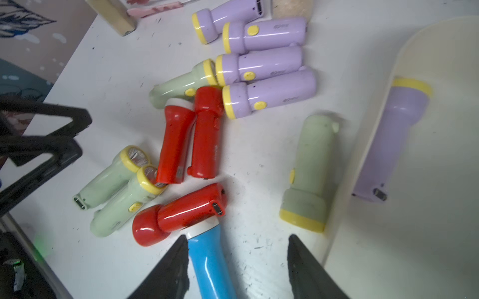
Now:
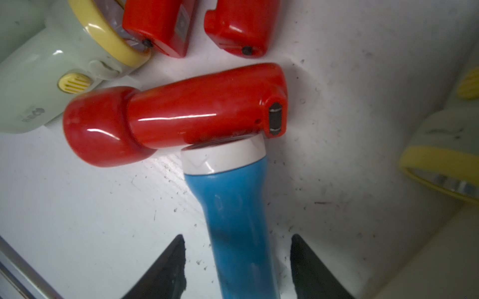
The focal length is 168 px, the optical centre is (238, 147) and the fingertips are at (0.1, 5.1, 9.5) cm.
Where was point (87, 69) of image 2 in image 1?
[141, 200]
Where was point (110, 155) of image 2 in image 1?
[150, 239]
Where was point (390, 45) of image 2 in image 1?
[270, 160]
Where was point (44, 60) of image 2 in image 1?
[124, 199]
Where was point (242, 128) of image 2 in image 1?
[204, 215]
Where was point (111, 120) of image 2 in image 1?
[151, 222]
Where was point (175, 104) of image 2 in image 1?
[177, 209]
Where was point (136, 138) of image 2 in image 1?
[161, 228]
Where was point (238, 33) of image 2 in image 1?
[200, 175]
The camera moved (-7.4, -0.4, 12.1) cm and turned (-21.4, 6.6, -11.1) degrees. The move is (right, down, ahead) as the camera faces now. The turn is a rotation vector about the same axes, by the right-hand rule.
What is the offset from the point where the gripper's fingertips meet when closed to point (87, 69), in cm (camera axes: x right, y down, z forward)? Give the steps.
Same point in image 1: (141, 200)
Lens distortion: small, but non-square pixels can throw off triangulation
Depth ≈ 10.0 cm
Right of the camera ≈ -9.0 cm
Down from the camera ≈ -4.4 cm
Offset = (right, down, depth) − fingertips = (-9.0, -4.4, 10.0) − (0.1, 5.1, 9.5) = (-9.1, -9.5, 0.5) cm
Between the fingers? no
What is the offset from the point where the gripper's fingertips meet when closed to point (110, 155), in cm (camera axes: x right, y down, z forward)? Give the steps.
Same point in image 1: (150, 239)
Lens distortion: small
Corrected for the turn = (150, 239) rotated by (21.4, -6.6, 11.1) degrees = (125, 153)
Shift in x = 125 − 110 = 15 px
Pixels from centre = 125 − 238 = -113 px
Depth = (focal length × move right − pixels from centre × move ahead) / shift = (168 × (-7.4) − (-113) × 12.1) / 15 = (-1243.2 − (-1367.3)) / 15 = 124.1 / 15 = 8.3 cm
Right of the camera = (x − centre x) × depth / focal length = (110 − 238) × 8.3 / 168 = -6.3 cm
Down from the camera = (y − centre y) × depth / focal length = (155 − 147) × 8.3 / 168 = 0.4 cm
Offset = (right, down, depth) − fingertips = (-6.3, 0.4, 8.3) − (0.1, 5.1, 9.5) = (-6.4, -4.7, -1.2) cm
Between the fingers? no
